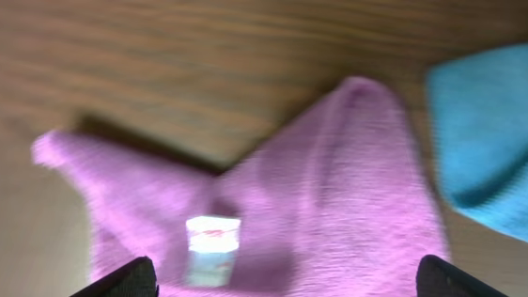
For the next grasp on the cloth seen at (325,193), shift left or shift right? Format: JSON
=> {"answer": "right"}
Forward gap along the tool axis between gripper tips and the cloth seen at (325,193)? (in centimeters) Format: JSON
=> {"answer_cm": 9.1}
